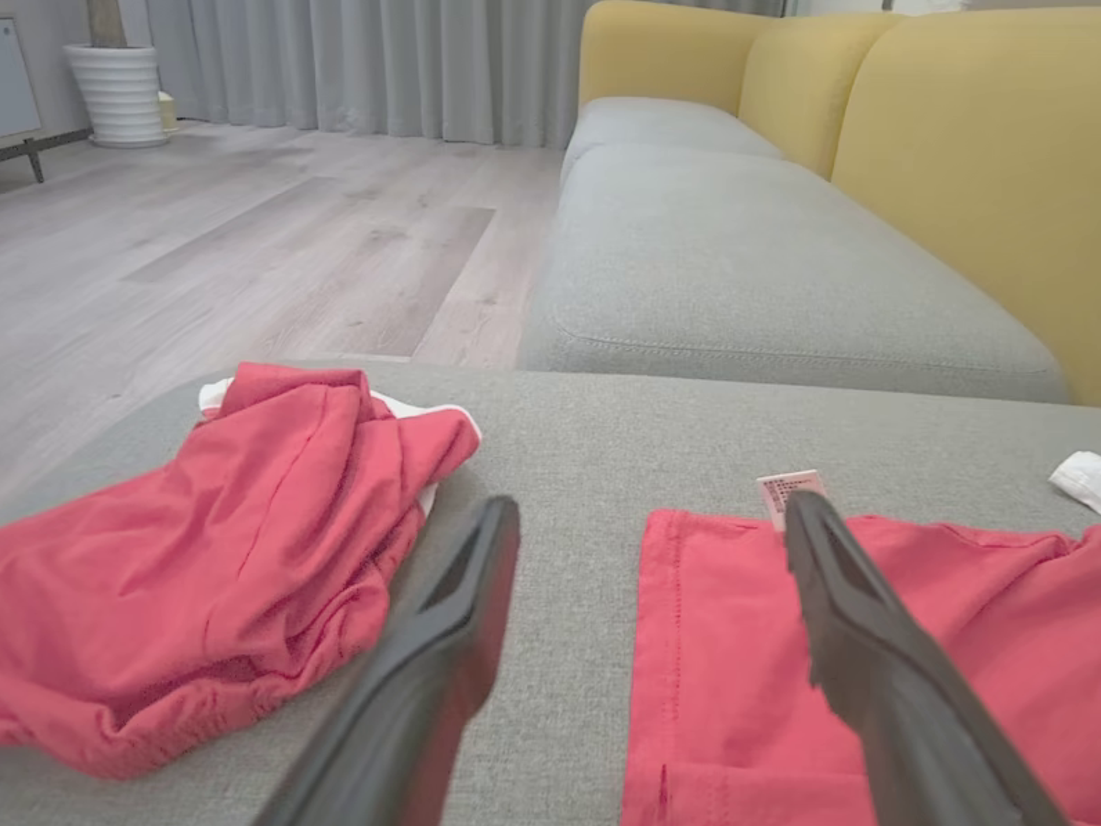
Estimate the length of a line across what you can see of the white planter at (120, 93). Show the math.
Real size ≈ 30.7 cm
Edge pixels: (83, 104), (159, 82)
Size in pixels = √((159 - 83)² + (104 - 82)²) = 79 px
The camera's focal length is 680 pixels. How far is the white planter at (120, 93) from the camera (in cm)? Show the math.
Distance from the camera = focal length × real size / size in pixels = 680 × 30.7 / 79 = 264.3 cm
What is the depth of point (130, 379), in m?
1.144
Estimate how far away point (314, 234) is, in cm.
191.8
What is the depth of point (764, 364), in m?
0.636
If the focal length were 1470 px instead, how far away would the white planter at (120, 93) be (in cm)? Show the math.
Distance from the camera = focal length × real size / size in pixels = 1470 × 30.7 / 79 = 571.3 cm
